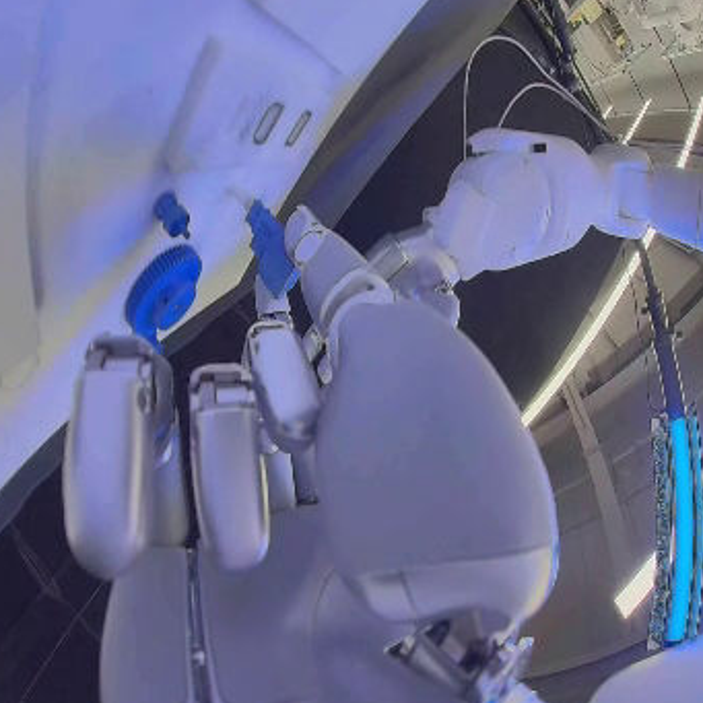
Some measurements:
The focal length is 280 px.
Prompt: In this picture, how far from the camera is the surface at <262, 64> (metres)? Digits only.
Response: 0.097

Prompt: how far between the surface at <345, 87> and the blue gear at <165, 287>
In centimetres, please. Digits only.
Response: 17.7

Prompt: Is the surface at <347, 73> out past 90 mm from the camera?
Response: Yep.

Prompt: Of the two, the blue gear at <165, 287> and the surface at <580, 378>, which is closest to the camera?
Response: blue gear at <165, 287>

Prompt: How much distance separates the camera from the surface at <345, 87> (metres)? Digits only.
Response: 0.178

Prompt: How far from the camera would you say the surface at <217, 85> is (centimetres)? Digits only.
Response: 8.7

